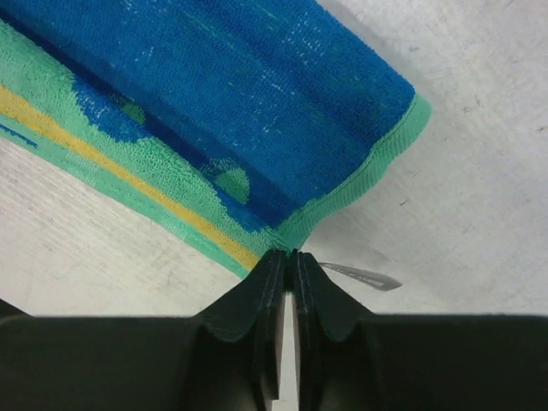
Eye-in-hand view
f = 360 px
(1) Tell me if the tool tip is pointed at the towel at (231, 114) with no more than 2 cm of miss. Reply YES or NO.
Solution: NO
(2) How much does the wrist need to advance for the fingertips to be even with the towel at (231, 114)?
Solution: Close to 44 mm.
